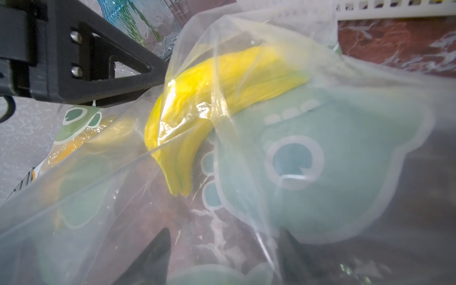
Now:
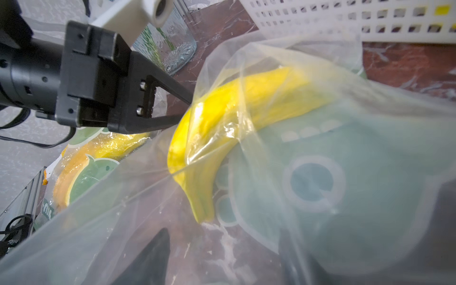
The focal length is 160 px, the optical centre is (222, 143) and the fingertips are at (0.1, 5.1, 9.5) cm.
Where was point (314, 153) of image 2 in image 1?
[295, 133]
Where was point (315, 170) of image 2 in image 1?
[296, 149]
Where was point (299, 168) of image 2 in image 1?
[281, 148]
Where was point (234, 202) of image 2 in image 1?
[220, 187]
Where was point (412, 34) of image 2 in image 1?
[394, 8]
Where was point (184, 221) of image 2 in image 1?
[175, 209]
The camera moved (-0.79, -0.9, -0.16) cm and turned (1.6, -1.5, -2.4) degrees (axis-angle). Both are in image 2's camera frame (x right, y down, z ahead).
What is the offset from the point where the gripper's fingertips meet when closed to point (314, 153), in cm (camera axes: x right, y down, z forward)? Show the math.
In image 1: (295, 133)
Lens distortion: small, but non-square pixels can throw off triangulation
Depth ≈ 12.7 cm
Right of the camera = (x - centre x) × depth / focal length = (314 - 222) × 12.7 / 160 = 7.3 cm
Down from the camera = (y - centre y) × depth / focal length = (153 - 143) × 12.7 / 160 = 0.8 cm
From the fingertips = (right, down, depth) - fingertips = (7.3, 0.8, 12.7) - (0.1, 5.1, 9.5) = (7.2, -4.3, 3.2) cm
Between the fingers? no
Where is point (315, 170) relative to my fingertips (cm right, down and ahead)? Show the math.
In image 1: (296, 149)
Lens distortion: small, but non-square pixels can throw off triangulation
Depth ≈ 12.3 cm
Right of the camera ≈ 7.1 cm
Down from the camera ≈ 1.9 cm
From the fingertips = (right, down, depth) - fingertips = (7.1, 1.9, 12.3) - (0.1, 5.1, 9.5) = (7.0, -3.2, 2.8) cm
Between the fingers? no
